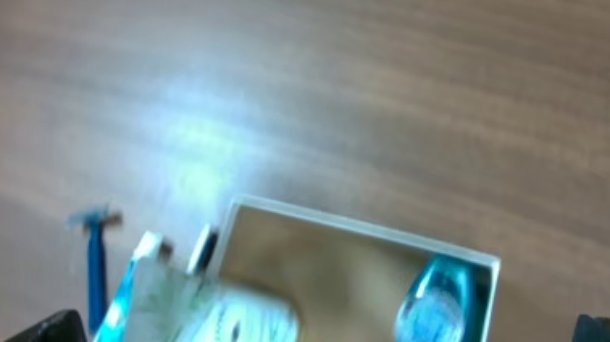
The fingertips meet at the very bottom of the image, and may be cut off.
Please say distance from gripper finger tip until the teal bottle at (434,334). (in cm) Digits only.
16.4
